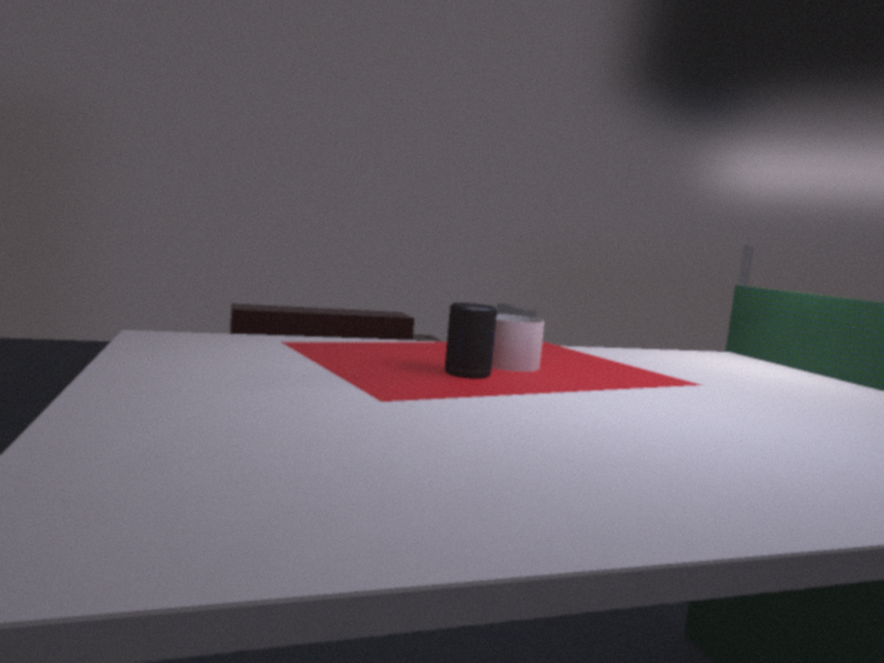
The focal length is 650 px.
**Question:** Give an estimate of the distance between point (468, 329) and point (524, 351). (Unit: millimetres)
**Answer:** 149mm.

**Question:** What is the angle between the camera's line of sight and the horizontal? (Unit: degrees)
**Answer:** 8 deg.

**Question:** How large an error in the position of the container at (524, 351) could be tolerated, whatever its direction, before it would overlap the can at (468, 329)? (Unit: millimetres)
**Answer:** 48mm.

